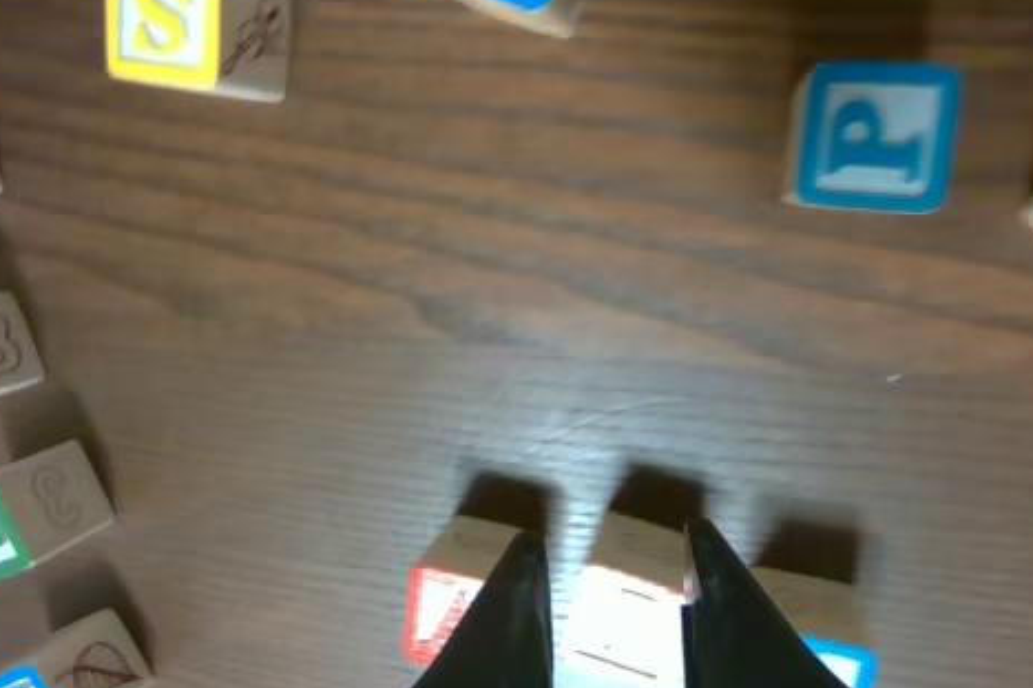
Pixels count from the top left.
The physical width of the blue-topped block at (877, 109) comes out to 0.032 meters.
